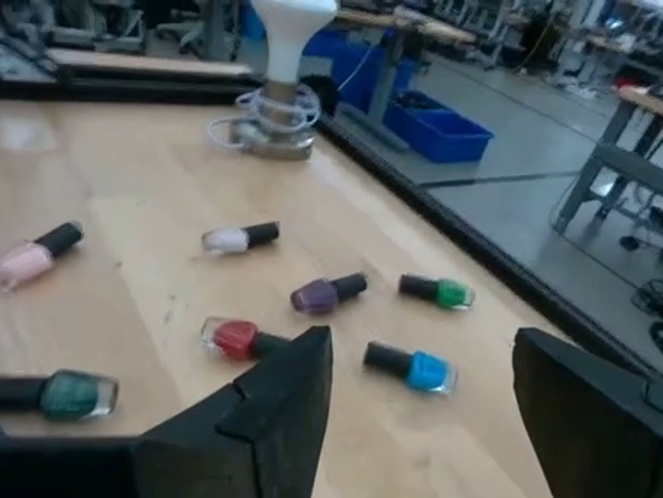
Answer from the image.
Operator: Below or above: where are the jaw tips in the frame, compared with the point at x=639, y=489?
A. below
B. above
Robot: B
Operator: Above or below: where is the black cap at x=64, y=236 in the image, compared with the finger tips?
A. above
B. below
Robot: A
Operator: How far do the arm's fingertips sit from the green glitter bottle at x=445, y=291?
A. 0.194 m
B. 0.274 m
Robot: B
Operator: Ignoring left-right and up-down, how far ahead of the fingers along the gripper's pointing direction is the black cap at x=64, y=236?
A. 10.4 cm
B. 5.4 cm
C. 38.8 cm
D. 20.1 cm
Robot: D
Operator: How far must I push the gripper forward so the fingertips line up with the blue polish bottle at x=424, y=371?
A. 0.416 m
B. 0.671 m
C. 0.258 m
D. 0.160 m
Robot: D
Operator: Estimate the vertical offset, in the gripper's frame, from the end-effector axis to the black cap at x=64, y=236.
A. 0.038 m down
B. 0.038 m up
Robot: A
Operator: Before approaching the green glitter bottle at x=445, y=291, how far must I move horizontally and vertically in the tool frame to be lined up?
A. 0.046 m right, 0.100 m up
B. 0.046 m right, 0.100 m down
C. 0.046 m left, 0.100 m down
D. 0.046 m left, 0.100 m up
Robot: B
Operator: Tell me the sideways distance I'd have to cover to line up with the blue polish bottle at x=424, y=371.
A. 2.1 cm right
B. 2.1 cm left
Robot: A
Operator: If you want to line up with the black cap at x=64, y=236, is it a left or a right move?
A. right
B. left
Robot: B
